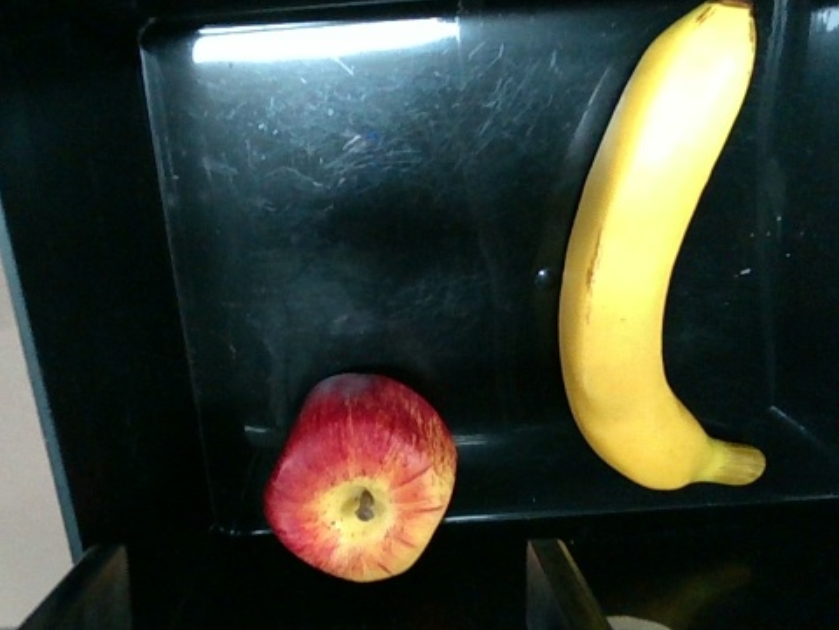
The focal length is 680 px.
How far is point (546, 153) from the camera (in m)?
0.262
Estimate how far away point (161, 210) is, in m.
0.266
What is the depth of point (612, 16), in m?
0.248
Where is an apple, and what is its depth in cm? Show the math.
Position in the image: (359, 487)
Endpoints: (323, 569), (406, 388)
Span in the image = √((406 - 323)² + (569 - 388)²) = 199 px
Actual span ≈ 7.1 cm
Depth = focal length · actual span / span in the image = 680 · 7.1 / 199 = 24.3 cm
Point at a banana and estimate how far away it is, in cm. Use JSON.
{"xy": [677, 109], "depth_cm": 22.5}
